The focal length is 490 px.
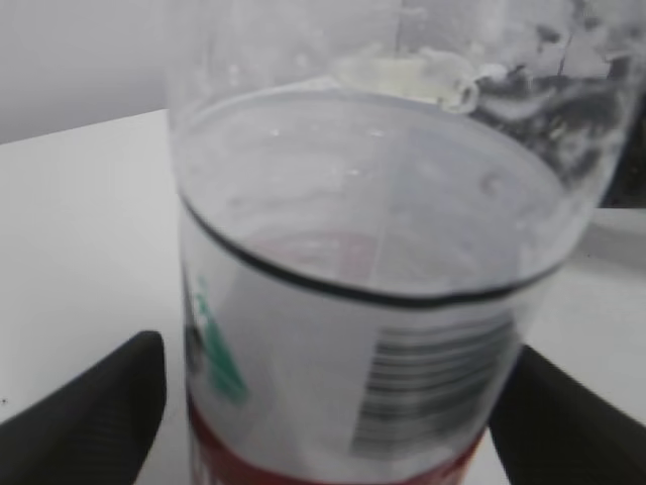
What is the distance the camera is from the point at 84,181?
29.1 cm

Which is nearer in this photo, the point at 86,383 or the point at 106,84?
the point at 86,383

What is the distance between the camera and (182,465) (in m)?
0.163

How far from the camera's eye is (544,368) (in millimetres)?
102

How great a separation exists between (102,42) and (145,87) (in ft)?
0.177

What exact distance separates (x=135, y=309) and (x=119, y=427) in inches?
5.07

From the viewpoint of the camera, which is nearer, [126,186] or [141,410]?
[141,410]

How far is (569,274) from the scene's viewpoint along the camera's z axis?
31.6cm

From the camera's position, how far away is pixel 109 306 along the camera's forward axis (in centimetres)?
21.3

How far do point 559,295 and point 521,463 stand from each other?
8.43 inches

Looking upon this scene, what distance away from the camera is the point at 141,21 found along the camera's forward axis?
18.50 inches

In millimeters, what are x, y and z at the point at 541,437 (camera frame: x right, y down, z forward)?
(41, 40, 95)

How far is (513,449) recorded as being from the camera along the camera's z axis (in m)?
0.106

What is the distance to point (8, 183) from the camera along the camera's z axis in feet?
0.901

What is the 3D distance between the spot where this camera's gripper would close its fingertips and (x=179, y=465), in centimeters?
8.0

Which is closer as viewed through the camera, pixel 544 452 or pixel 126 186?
pixel 544 452

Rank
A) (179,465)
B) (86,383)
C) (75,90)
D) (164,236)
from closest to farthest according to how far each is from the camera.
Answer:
1. (86,383)
2. (179,465)
3. (164,236)
4. (75,90)

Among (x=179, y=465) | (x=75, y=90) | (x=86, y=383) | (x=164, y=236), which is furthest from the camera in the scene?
(x=75, y=90)

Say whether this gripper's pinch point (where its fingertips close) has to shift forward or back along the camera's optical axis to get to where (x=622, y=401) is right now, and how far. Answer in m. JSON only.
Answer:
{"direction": "forward", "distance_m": 0.111}

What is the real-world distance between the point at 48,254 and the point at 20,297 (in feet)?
0.104

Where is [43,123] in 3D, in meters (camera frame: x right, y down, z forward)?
(-0.237, -0.088, 0.420)

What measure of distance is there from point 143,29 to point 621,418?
19.73 inches

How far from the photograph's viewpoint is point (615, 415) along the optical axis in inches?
3.39

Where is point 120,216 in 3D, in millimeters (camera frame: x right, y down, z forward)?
(-112, -6, 271)

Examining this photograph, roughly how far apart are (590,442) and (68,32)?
0.482 metres

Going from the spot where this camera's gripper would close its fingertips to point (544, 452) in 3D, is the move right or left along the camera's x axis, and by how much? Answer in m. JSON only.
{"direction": "right", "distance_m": 0.039}

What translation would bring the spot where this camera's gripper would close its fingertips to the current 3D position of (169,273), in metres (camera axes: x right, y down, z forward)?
(-0.078, -0.011, 0.120)
